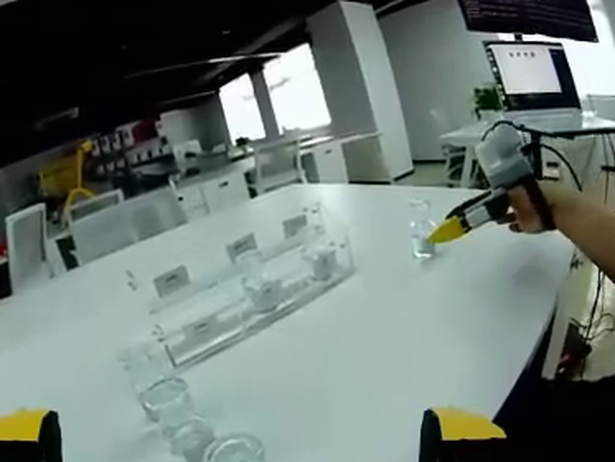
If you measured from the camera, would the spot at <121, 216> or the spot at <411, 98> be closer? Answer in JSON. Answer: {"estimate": "spot at <121, 216>"}
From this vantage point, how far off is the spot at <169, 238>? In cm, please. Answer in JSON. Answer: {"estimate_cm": 113.3}
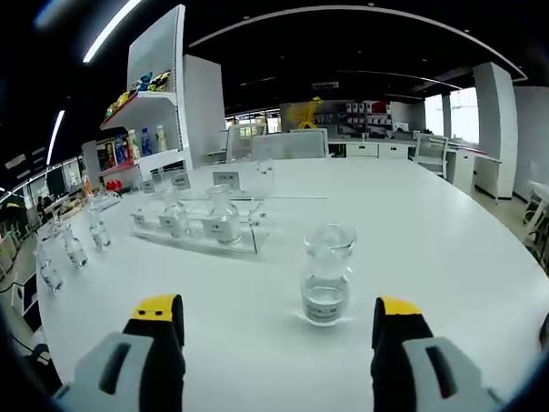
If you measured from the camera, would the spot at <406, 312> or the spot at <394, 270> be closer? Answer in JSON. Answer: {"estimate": "spot at <406, 312>"}
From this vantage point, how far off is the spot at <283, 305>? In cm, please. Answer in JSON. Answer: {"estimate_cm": 18.1}
